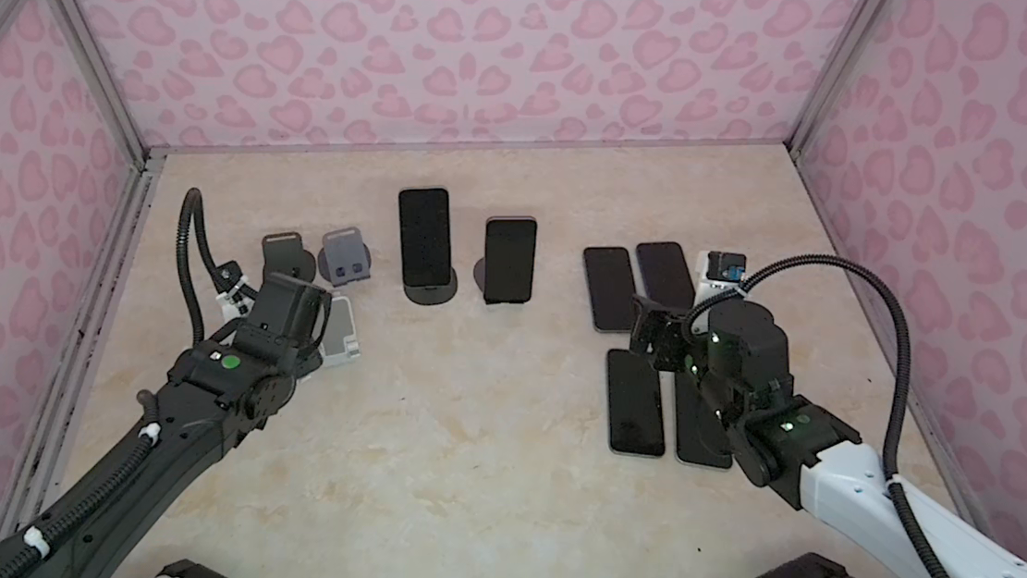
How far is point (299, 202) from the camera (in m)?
1.159
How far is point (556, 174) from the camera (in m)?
1.197
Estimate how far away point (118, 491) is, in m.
0.470
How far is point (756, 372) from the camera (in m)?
0.621
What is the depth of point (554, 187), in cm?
118.0
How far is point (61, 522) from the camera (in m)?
0.446
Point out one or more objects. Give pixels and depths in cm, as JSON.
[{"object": "grey round phone stand", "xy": [344, 258], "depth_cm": 102.8}]
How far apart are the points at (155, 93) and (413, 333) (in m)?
0.600
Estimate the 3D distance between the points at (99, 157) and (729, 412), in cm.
101.2
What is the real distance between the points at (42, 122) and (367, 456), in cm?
65.8
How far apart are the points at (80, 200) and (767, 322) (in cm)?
98.3
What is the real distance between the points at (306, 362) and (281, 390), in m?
0.144
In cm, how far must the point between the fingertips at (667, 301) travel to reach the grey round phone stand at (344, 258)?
45.8
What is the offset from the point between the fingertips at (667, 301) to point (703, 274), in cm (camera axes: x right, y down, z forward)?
0.3, -4.3, -10.4
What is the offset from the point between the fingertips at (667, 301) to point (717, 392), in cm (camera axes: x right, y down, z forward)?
-1.1, 6.6, -17.6
